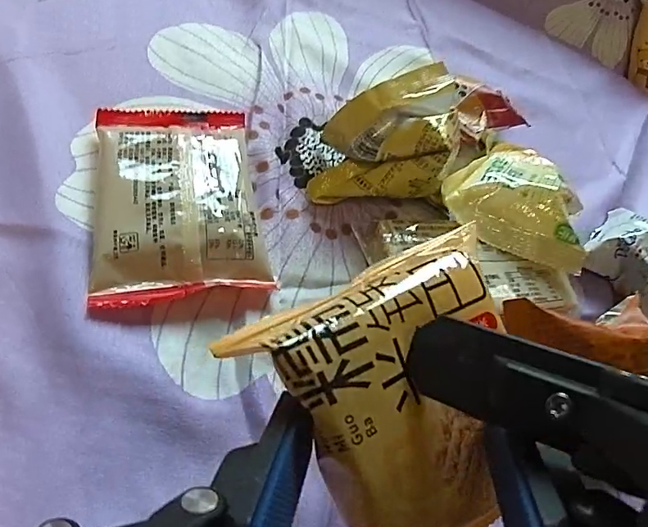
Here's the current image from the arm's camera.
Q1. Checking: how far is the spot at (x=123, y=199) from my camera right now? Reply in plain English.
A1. I'd estimate 18.4 cm.

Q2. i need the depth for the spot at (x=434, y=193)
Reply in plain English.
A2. Its depth is about 22.5 cm.

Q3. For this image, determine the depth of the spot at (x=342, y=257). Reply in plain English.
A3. 21.6 cm.

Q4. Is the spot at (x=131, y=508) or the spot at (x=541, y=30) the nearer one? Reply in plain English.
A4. The closer one is the spot at (x=131, y=508).

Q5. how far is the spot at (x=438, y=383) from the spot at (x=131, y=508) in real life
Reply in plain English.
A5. roughly 10.5 cm

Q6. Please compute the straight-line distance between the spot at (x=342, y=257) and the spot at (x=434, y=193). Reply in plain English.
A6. Looks like 5.2 cm.

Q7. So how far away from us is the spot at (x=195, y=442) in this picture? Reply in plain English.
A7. It's roughly 15.5 cm from the lens.

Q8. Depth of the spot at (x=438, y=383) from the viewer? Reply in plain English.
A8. 10.2 cm, roughly.

